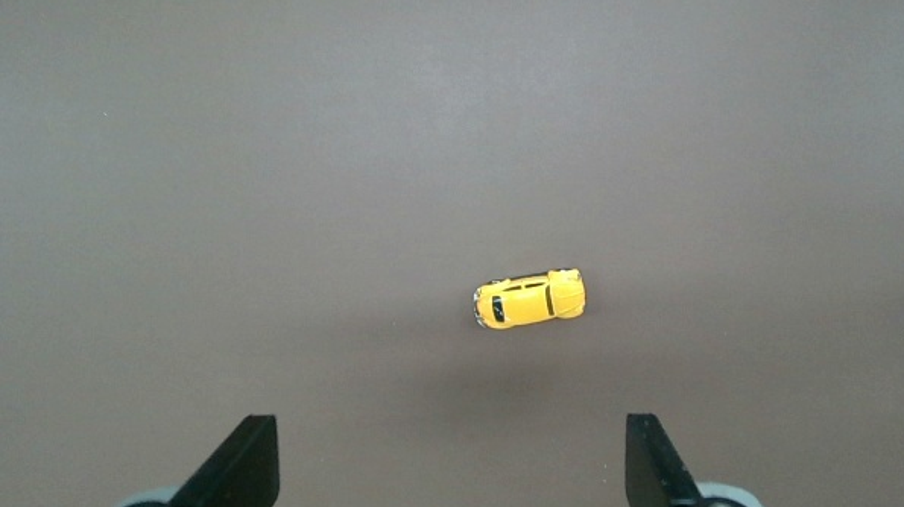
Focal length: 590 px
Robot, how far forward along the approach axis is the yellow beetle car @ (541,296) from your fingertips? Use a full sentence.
The forward distance from the fingertips along the gripper's pointing direction to the yellow beetle car @ (541,296) is 39.7 cm.

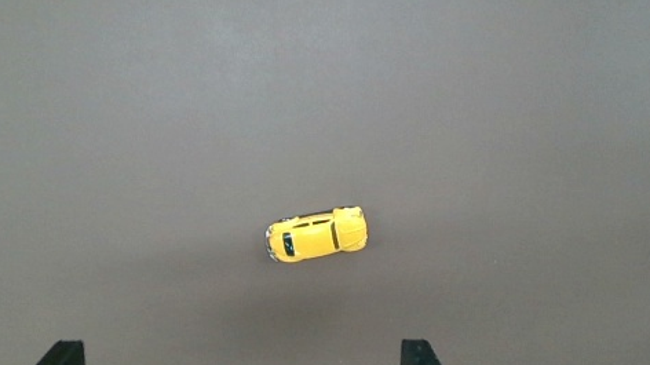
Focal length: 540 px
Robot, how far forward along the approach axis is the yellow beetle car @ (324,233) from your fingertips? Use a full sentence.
The forward distance from the fingertips along the gripper's pointing direction to the yellow beetle car @ (324,233) is 39.7 cm.

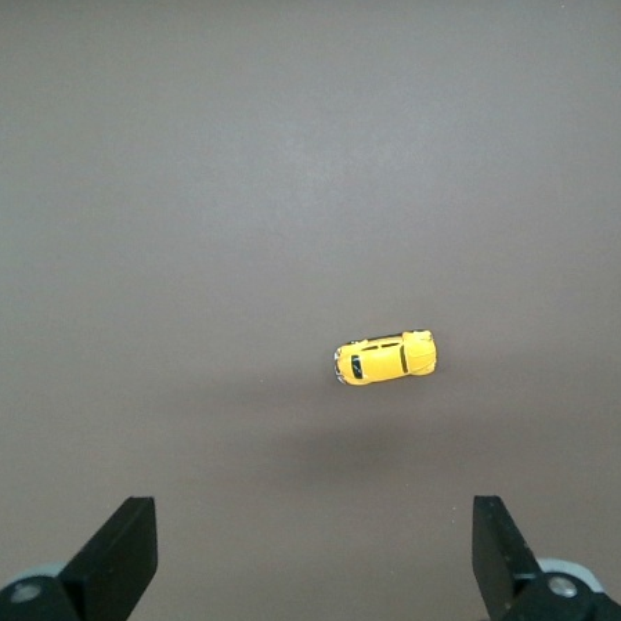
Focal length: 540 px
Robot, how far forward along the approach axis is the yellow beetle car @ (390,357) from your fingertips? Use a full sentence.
The forward distance from the fingertips along the gripper's pointing direction to the yellow beetle car @ (390,357) is 39.6 cm.

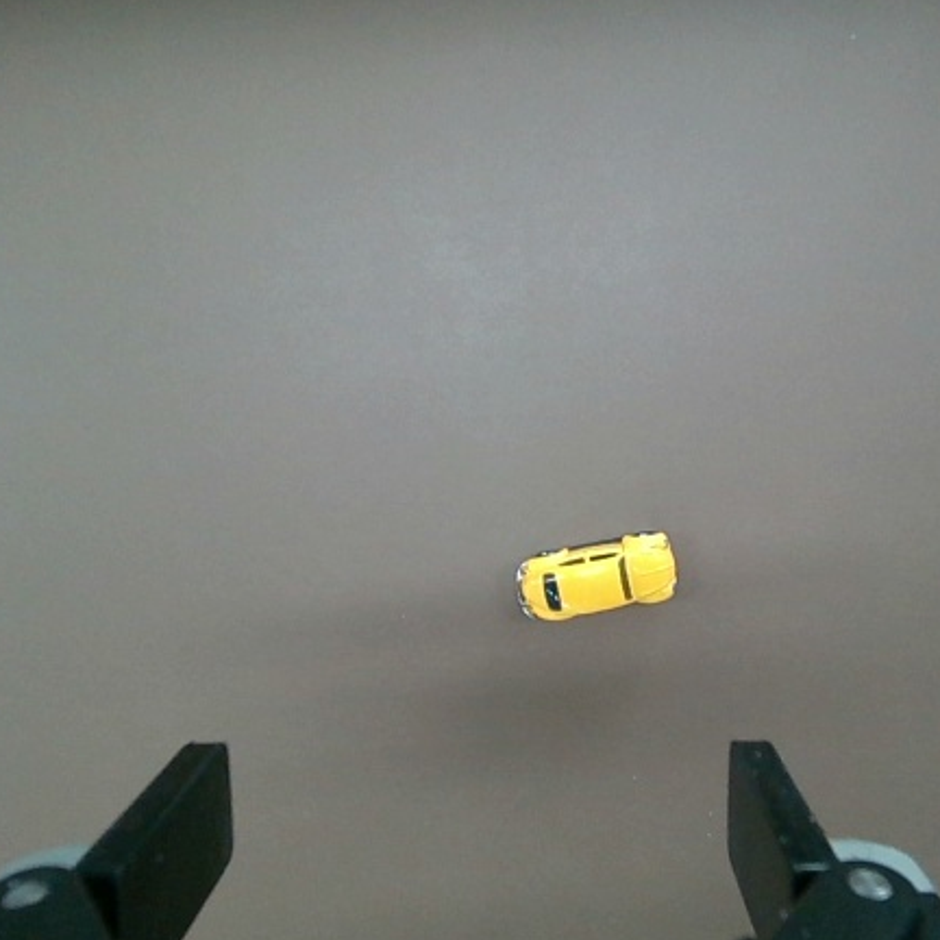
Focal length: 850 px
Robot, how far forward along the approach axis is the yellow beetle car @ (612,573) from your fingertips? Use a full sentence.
The forward distance from the fingertips along the gripper's pointing direction to the yellow beetle car @ (612,573) is 39.8 cm.

